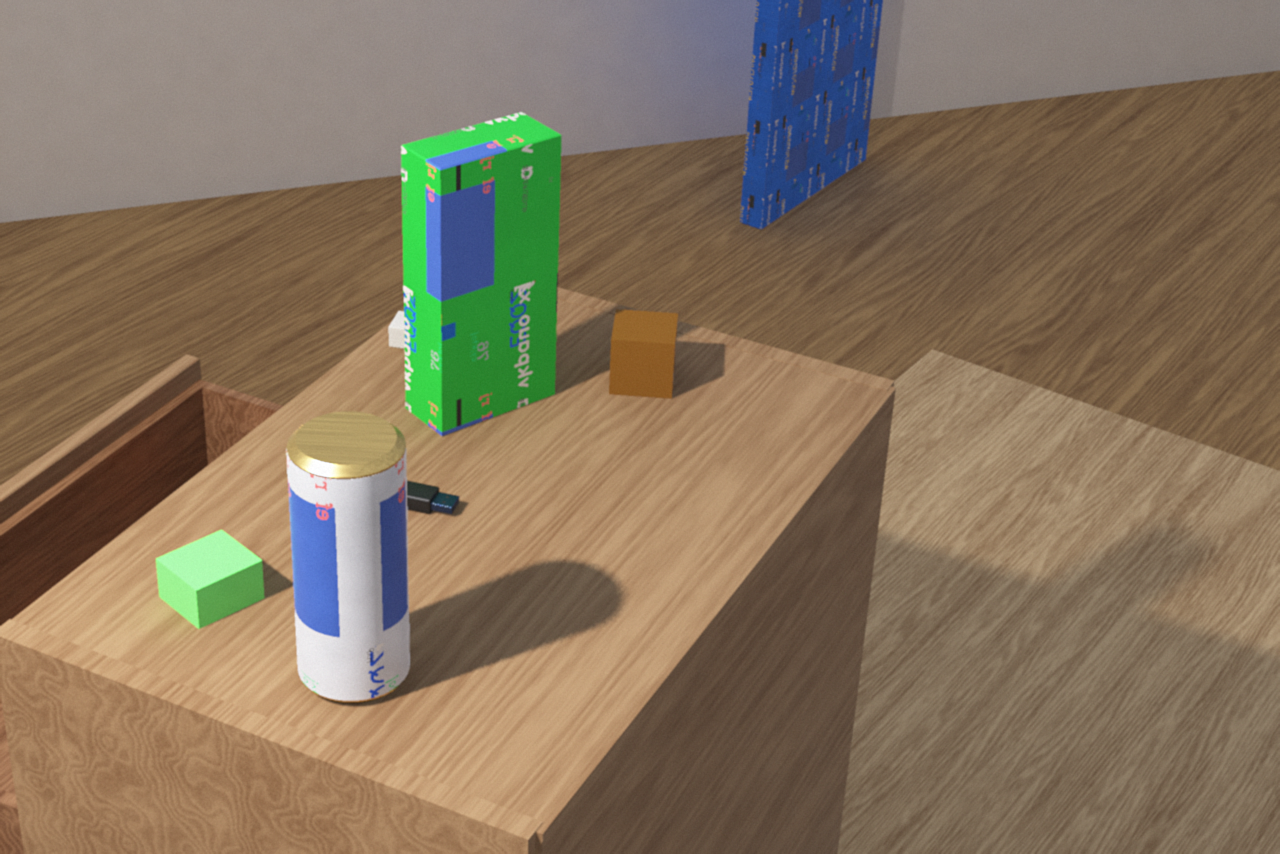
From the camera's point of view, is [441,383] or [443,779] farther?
[441,383]

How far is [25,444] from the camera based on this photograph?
11.512ft

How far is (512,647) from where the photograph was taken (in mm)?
1041

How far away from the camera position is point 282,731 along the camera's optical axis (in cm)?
97.9

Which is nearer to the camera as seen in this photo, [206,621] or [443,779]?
[443,779]

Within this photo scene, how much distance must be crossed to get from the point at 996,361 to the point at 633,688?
9.688 feet

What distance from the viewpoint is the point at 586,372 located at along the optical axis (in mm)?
1270

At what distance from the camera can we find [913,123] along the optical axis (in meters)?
4.79

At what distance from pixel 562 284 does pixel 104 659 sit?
3074 mm

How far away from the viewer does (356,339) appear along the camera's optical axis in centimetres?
385.2

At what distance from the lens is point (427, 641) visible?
104.2 cm

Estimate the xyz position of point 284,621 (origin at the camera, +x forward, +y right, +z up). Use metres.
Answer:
(1.051, -0.176, -0.096)

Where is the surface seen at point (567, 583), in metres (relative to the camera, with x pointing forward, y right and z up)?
(1.088, -0.037, -0.080)

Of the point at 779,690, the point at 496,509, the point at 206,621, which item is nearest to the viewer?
the point at 206,621

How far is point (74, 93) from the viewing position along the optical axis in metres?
4.10

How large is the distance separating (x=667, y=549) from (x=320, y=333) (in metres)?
2.82

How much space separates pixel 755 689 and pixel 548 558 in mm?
151
